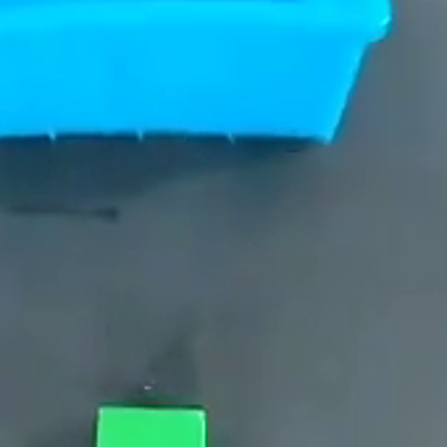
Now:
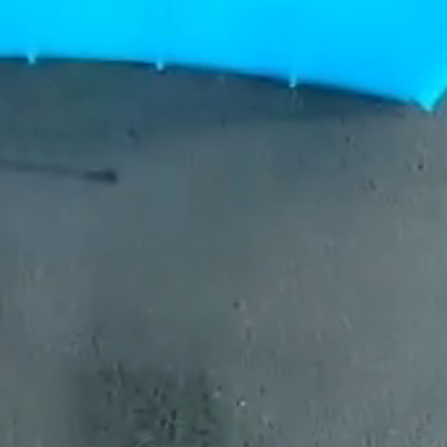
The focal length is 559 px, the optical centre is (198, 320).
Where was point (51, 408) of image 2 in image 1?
[84, 365]
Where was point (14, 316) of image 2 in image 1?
[56, 308]
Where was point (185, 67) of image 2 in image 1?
[157, 134]
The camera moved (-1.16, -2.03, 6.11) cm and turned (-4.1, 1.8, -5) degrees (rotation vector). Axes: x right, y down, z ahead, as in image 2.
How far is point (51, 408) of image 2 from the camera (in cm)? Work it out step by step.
Match in image 1: (84, 365)
Lens distortion: too large to triangulate
Depth ≈ 11.3 cm
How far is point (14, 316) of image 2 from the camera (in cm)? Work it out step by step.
Match in image 1: (56, 308)
Lens distortion: too large to triangulate
Depth ≈ 11.6 cm
